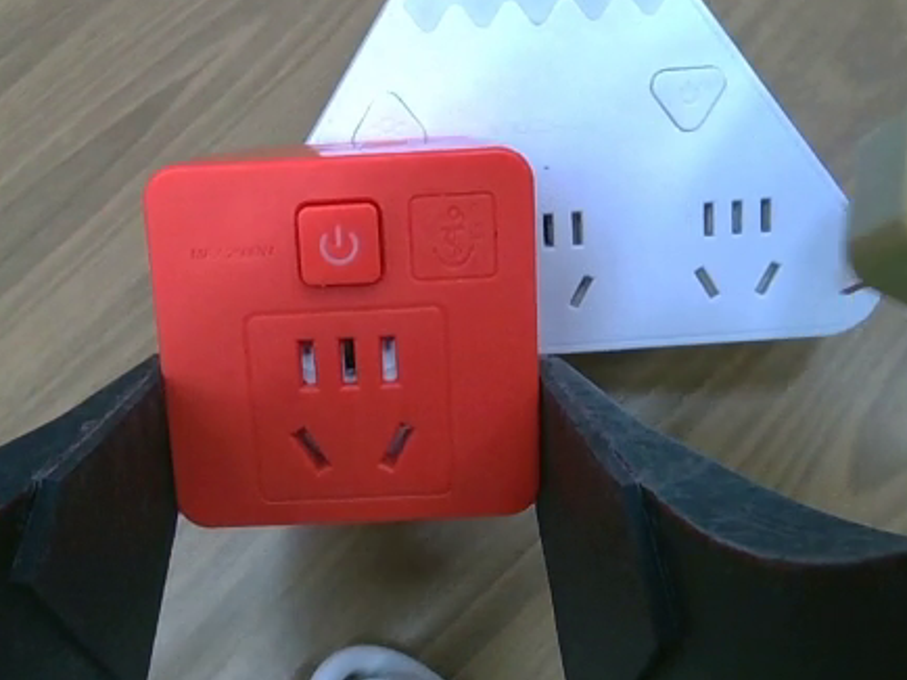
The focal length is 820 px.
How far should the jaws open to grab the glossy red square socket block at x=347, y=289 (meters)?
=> 0.059 m
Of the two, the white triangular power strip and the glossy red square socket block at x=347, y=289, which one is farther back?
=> the white triangular power strip
